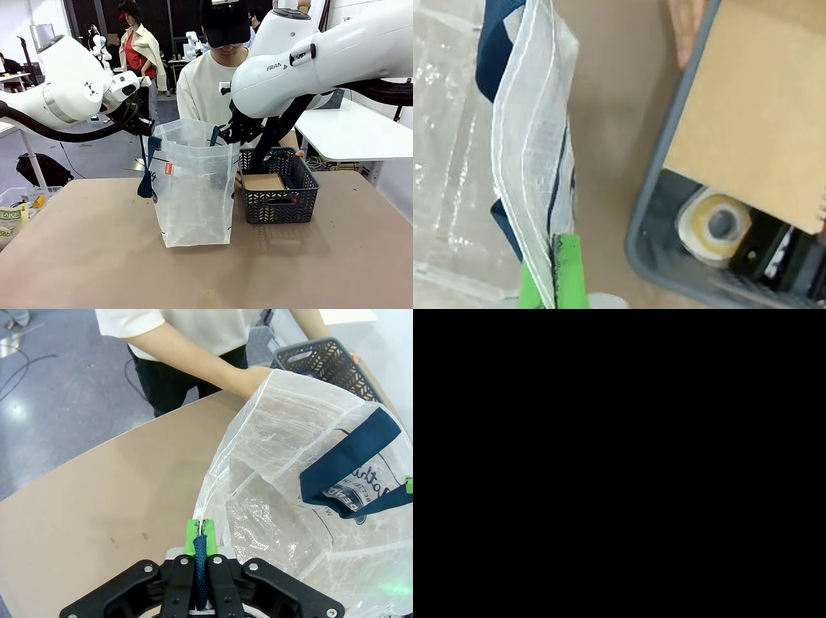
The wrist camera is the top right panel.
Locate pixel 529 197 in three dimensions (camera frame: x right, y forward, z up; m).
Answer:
(-0.021, 0.109, -0.010)

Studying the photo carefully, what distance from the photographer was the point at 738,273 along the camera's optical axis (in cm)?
37.7

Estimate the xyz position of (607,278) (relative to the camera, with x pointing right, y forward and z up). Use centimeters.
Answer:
(-0.8, 39.1, -10.5)

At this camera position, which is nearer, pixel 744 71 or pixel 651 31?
pixel 744 71

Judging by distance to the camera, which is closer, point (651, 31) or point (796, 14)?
point (796, 14)

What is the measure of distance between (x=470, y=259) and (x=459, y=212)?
39 millimetres

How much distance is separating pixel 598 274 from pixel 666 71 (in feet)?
0.609

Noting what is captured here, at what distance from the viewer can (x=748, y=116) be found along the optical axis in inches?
12.80

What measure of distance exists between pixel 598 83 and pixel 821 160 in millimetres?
198

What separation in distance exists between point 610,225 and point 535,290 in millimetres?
287

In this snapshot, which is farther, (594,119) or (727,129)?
(594,119)

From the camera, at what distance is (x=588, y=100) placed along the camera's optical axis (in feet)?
1.335

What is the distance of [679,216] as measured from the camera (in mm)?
397

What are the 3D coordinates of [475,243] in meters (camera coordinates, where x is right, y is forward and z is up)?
(-0.114, 0.359, -0.072)

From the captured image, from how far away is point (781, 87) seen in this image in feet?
1.081

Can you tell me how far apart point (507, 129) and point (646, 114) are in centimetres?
31.0

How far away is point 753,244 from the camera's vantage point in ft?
1.238

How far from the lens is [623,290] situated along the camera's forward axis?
0.389 meters

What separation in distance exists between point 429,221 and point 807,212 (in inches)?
11.33

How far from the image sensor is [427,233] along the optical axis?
34.8cm

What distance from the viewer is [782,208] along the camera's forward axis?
32.1cm
